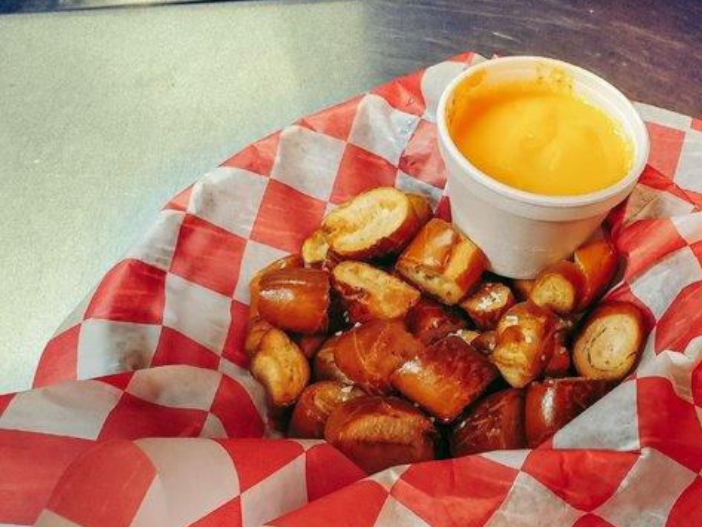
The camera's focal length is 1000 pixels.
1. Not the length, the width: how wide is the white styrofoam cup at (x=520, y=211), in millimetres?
About 75mm
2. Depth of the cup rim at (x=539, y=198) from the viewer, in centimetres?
About 32.0cm
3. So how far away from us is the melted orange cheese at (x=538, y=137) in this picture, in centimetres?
About 34.9cm
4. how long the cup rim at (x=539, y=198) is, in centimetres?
About 7.2cm
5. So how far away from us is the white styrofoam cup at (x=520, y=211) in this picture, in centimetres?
About 32.6cm
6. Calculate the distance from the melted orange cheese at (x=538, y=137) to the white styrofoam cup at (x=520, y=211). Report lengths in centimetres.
About 3.7cm
